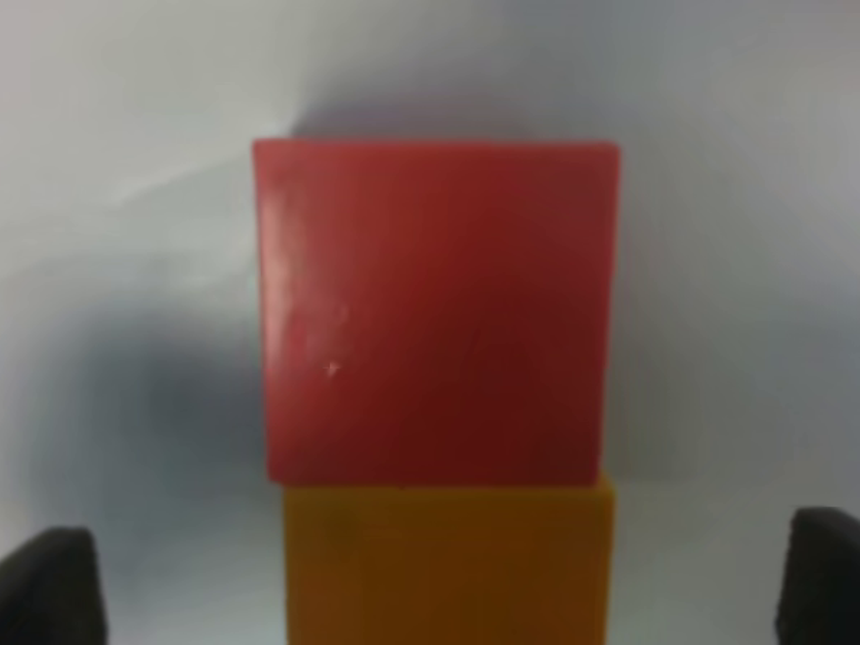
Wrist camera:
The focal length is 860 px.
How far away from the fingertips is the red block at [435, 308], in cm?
4.5 centimeters
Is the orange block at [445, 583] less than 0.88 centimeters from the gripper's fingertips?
nope
